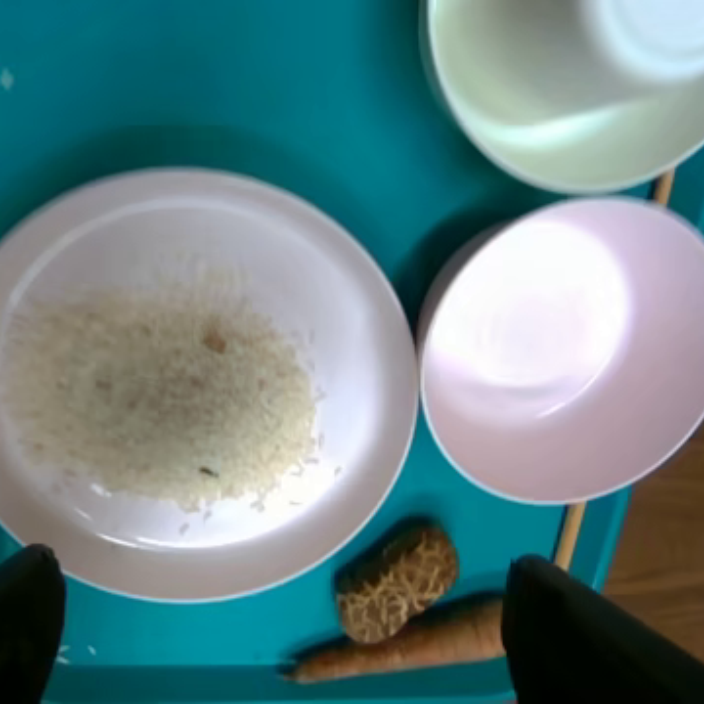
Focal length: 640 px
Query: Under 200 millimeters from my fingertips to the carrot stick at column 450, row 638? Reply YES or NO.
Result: NO
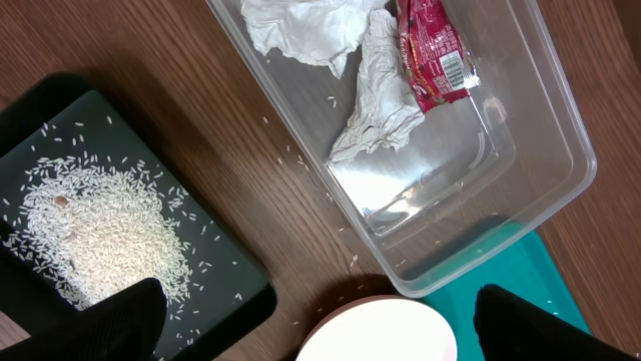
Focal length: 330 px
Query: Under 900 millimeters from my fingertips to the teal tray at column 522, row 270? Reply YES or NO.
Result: YES
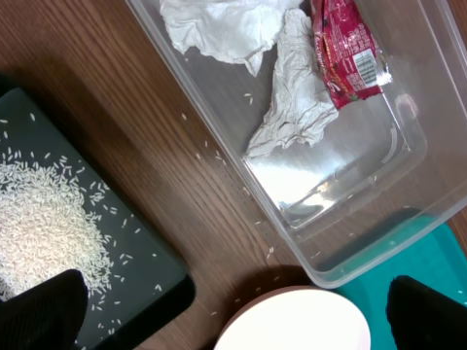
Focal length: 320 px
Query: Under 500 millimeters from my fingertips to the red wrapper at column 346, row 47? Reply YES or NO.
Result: YES
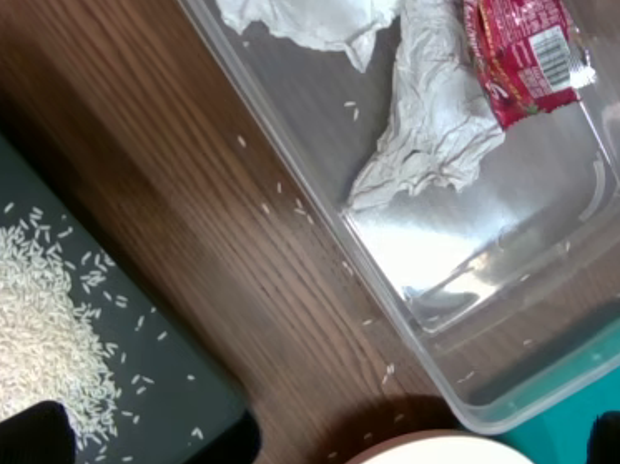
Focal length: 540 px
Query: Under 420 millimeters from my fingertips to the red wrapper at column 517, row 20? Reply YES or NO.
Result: YES
